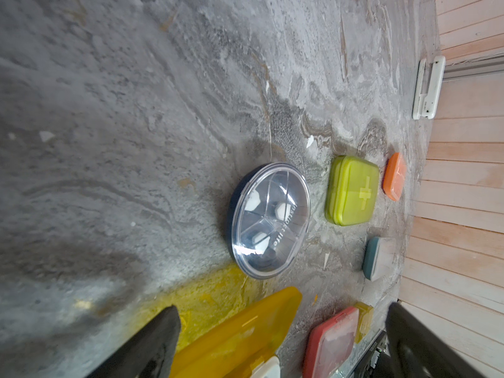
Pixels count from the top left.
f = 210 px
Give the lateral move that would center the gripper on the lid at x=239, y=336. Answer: Close to 2.9 cm left.
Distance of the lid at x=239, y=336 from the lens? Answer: It's about 14.8 cm away.
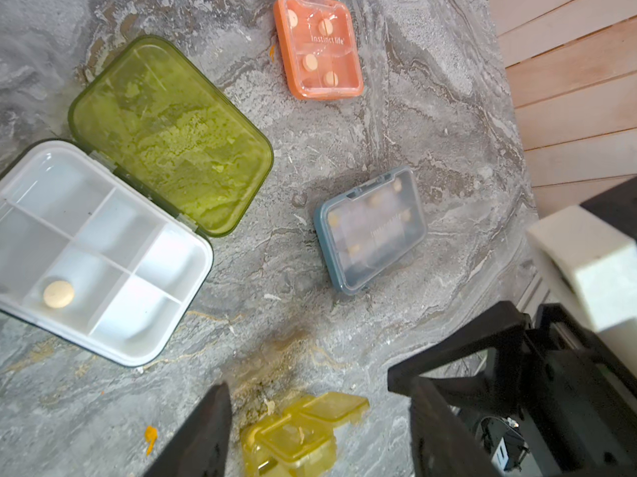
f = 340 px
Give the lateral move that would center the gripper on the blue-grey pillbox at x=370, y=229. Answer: Close to 3.9 cm right.
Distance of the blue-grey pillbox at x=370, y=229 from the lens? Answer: It's about 25.9 cm away.
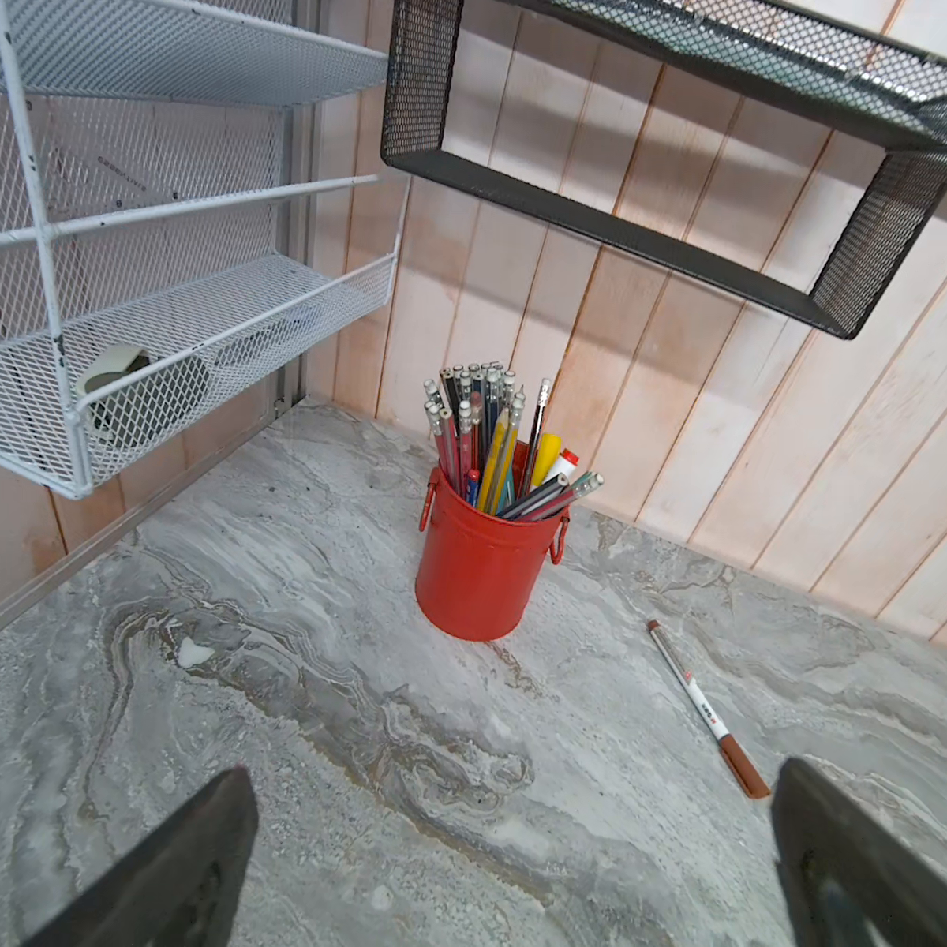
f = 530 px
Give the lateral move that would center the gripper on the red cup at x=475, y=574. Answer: Close to 2.4 cm left.
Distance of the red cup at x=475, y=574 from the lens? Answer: It's about 35.9 cm away.
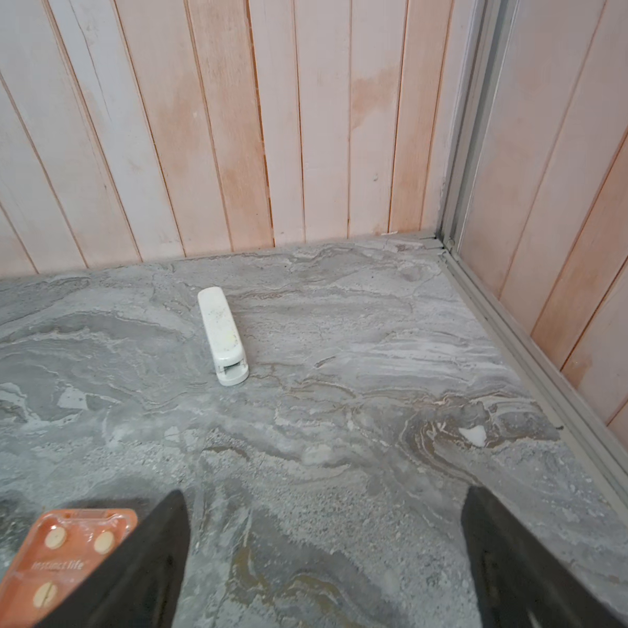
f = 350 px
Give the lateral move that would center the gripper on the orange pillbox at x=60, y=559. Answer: Close to 17.2 cm left.
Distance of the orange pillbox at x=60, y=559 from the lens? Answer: It's about 22.2 cm away.
